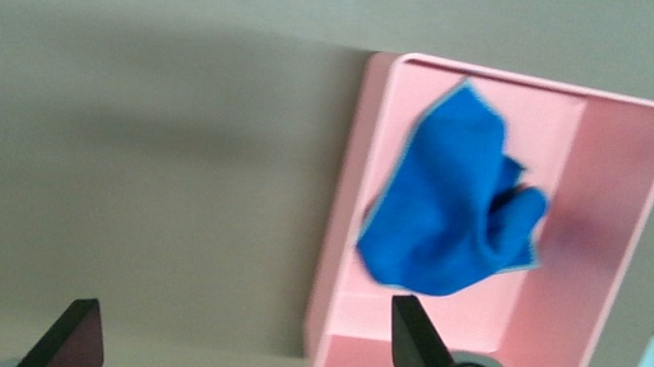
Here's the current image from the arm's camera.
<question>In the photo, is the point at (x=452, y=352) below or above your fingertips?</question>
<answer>Below.</answer>
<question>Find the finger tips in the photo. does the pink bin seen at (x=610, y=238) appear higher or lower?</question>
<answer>Higher.</answer>
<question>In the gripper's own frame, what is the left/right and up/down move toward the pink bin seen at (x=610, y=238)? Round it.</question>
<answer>30 centimetres right, 7 centimetres down.</answer>
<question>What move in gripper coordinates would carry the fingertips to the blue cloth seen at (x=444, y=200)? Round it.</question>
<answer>16 centimetres right, 4 centimetres down, 29 centimetres forward.</answer>
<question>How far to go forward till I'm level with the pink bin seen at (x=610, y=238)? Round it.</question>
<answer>26 centimetres.</answer>
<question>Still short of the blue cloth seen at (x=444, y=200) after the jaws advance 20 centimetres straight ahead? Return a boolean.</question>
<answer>True</answer>
